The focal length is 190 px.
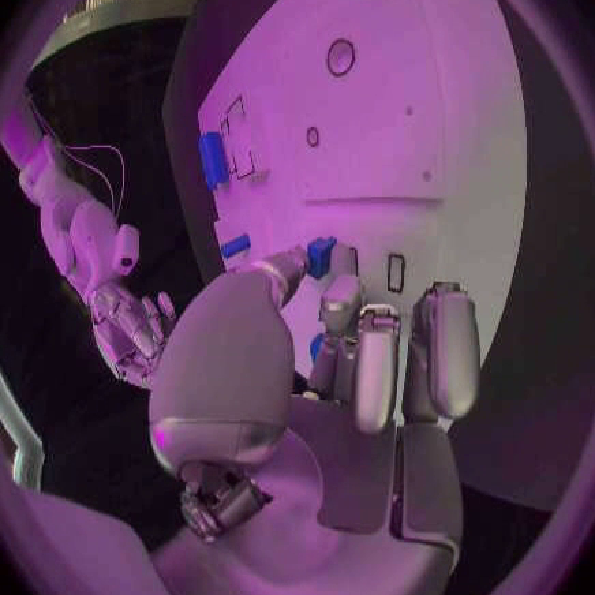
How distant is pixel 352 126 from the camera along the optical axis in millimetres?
98

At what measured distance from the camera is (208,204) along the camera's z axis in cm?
32.2

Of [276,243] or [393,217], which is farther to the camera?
[276,243]

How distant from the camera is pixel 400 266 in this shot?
116 mm

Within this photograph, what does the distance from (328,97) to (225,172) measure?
17.4 centimetres

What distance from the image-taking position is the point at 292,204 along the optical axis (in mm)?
168

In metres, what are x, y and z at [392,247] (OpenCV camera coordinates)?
(0.066, -0.027, 0.116)

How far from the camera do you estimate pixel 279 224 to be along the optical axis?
193 mm

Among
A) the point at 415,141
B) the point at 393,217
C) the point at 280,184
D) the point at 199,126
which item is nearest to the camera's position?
the point at 415,141

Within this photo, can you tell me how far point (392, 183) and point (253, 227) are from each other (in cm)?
17.7

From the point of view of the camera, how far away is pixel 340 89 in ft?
0.302

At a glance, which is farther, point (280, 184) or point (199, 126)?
point (199, 126)

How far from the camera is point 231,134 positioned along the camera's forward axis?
17.4cm

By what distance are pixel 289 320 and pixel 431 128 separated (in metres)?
0.227

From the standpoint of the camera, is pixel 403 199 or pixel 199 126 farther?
pixel 199 126

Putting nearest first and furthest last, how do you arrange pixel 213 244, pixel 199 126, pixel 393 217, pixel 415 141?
pixel 415 141, pixel 393 217, pixel 199 126, pixel 213 244

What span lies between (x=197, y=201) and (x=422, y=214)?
1.400 ft

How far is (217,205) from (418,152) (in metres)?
0.305

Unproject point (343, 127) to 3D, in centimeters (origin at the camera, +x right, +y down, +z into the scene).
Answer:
(3.1, -9.3, 10.3)

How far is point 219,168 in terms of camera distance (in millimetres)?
215

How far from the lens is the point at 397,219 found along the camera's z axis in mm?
107

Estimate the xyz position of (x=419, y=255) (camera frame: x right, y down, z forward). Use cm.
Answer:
(8.1, -2.2, 10.5)

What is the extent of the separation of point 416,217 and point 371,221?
3.2cm
